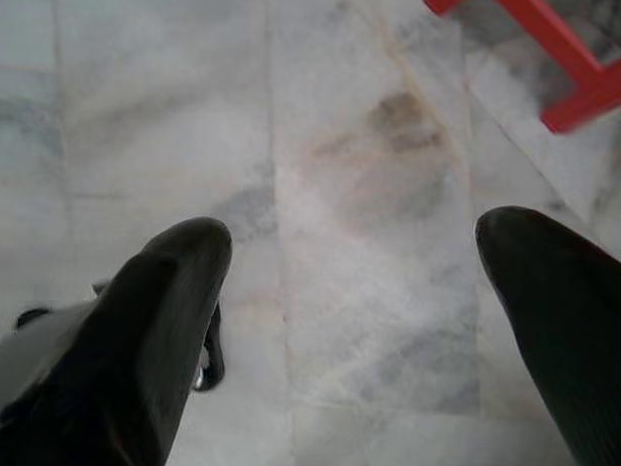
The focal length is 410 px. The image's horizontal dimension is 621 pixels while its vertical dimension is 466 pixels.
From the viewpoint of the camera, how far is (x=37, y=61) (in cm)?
61.5

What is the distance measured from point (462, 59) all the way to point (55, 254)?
2.339 ft

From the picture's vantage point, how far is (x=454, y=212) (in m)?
0.662

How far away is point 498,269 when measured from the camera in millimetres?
93

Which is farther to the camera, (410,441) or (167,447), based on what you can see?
(410,441)

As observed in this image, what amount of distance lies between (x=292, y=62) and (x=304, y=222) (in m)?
0.254

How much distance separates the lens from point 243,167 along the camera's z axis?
0.641 m

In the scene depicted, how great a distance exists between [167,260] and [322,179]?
22.99 inches

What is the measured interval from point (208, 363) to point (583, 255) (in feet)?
2.050

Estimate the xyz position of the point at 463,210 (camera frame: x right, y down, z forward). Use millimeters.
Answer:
(249, -37, 663)

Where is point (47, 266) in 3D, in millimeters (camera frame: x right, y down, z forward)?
(-400, 51, 617)

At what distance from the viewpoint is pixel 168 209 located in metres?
0.629

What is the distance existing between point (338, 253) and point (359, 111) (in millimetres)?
229

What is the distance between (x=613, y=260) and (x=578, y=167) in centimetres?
73.7

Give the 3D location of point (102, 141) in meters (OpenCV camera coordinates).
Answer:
(-0.318, -0.141, 0.621)

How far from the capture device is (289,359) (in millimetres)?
647

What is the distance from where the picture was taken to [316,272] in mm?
650

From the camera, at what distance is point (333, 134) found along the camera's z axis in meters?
0.650

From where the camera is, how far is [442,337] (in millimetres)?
662

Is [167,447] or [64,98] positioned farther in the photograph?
[64,98]
